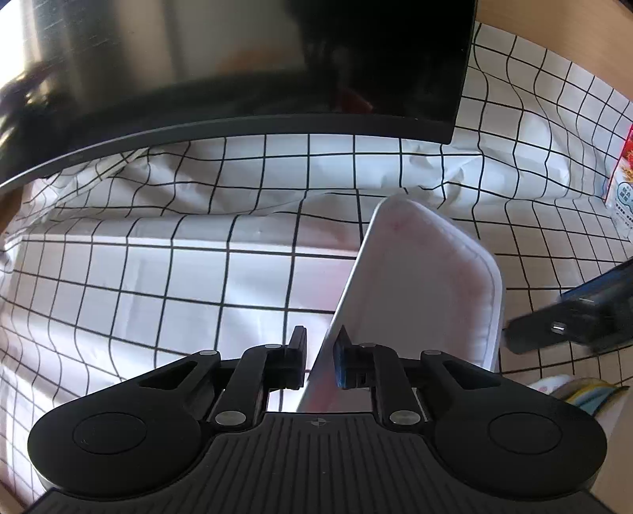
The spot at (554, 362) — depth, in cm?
Approx. 18.6 centimeters.
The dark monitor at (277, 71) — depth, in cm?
Approx. 18.0 centimeters.
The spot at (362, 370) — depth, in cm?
Approx. 9.1 centimeters.
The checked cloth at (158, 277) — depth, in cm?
Approx. 19.6 centimeters.
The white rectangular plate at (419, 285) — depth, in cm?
Approx. 16.1 centimeters.
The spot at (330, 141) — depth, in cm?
Approx. 29.2 centimeters.
